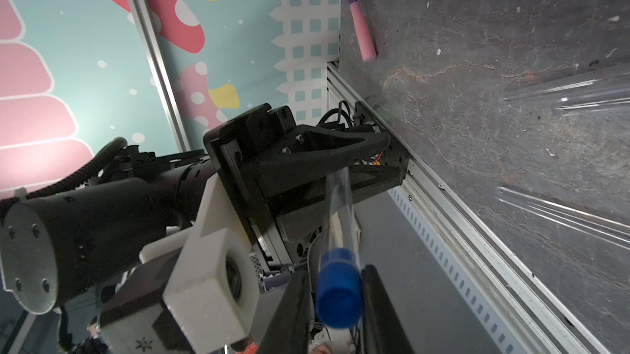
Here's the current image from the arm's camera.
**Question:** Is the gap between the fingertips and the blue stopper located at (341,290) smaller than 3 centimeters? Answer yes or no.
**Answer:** Yes.

